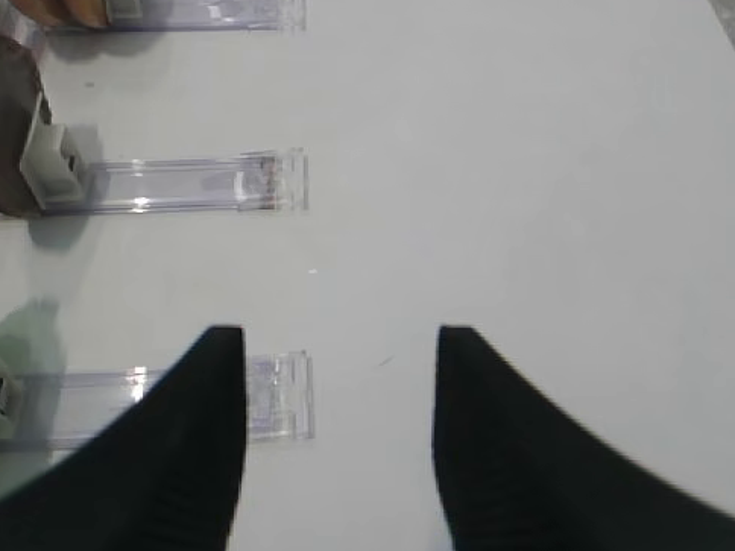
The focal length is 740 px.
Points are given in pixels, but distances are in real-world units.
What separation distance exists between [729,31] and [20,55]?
1.77m

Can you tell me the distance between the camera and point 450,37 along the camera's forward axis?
1.539 feet

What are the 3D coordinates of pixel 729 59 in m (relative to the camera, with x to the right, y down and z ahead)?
(0.225, -0.134, 0.464)

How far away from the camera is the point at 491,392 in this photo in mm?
96

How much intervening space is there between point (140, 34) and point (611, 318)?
0.33 m

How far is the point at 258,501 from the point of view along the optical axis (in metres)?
0.31

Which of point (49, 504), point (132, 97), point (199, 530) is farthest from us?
point (132, 97)

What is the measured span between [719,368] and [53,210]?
33.7 cm

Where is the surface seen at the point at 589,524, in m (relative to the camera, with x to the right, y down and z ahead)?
(0.019, 0.021, 0.067)

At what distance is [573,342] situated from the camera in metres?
0.36

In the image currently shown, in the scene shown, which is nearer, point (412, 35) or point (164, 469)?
point (164, 469)

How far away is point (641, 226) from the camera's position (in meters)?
0.39

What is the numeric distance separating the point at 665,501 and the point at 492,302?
296 millimetres

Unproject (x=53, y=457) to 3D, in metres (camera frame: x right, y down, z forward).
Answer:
(-0.134, 0.078, 0.322)

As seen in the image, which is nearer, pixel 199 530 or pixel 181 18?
pixel 199 530

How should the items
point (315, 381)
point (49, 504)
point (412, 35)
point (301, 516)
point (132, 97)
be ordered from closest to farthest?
point (49, 504)
point (301, 516)
point (315, 381)
point (132, 97)
point (412, 35)

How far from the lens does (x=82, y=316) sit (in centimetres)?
35.7

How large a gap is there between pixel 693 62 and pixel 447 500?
0.43 m

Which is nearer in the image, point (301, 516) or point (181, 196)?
point (301, 516)

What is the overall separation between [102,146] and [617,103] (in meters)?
0.30

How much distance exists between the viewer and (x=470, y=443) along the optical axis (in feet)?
0.33

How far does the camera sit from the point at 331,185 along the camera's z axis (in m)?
0.40

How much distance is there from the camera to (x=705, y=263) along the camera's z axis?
0.38 metres
